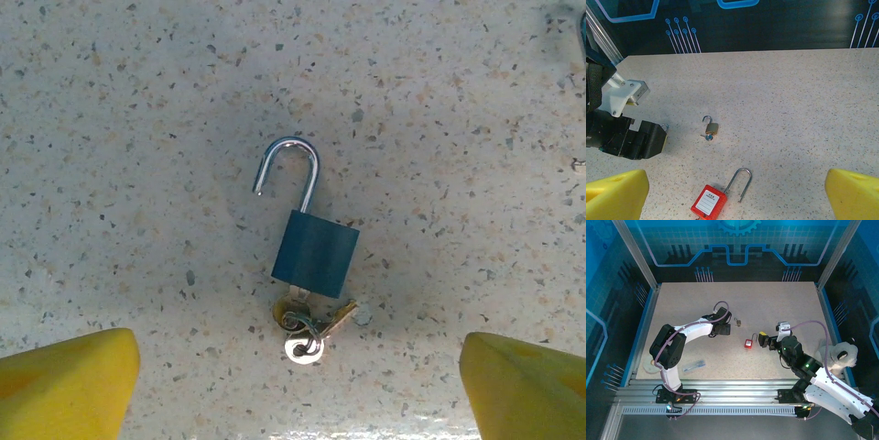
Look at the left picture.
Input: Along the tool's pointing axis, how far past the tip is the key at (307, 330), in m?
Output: about 0.028 m
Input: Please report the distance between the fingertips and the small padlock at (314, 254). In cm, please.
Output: about 3.5 cm
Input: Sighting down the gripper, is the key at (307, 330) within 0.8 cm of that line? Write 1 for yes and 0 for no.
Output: 0
